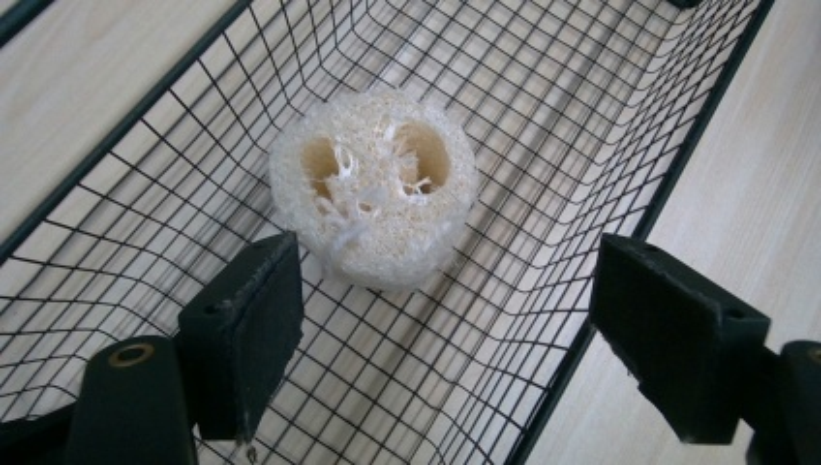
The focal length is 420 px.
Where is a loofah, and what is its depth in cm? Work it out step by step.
Location: (372, 185)
Edge pixels: (273, 143), (464, 225)
Size in the image = √((464 - 273)² + (225 - 143)²) = 208 px
Real size ≈ 6.1 cm
Depth = focal length · real size / size in the image = 420 · 6.1 / 208 = 12.3 cm
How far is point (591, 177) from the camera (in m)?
0.220
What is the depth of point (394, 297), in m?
0.196
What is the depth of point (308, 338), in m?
0.189
